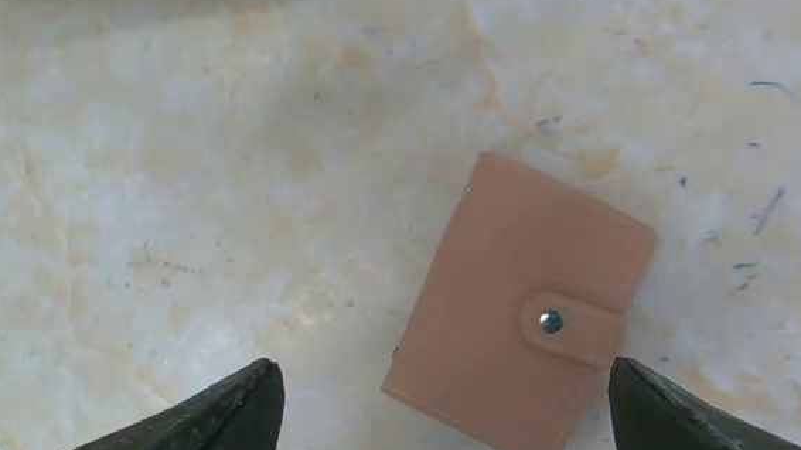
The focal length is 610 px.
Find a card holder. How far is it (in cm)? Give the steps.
Location: (513, 334)
Edges: (468, 433), (578, 191)
Size in pixels = sqrt((578 - 468)^2 + (433 - 191)^2) = 266 px
Physical size ≈ 10.3 cm
Distance from the camera = focal length * physical size / size in pixels = 610 * 10.3 / 266 = 23.6 cm
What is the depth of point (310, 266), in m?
0.256
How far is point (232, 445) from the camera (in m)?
0.114
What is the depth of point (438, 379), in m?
0.231
